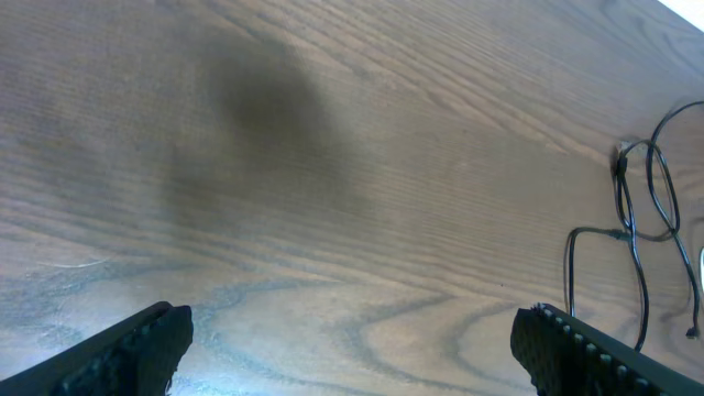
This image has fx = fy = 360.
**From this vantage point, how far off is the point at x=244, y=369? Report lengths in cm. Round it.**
24 centimeters

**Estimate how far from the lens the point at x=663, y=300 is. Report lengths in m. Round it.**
0.45 meters

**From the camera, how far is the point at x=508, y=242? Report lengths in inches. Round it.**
14 inches

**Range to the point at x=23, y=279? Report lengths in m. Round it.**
0.20 meters

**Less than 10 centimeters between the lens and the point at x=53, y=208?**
nope

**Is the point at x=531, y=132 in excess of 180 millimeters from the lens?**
yep

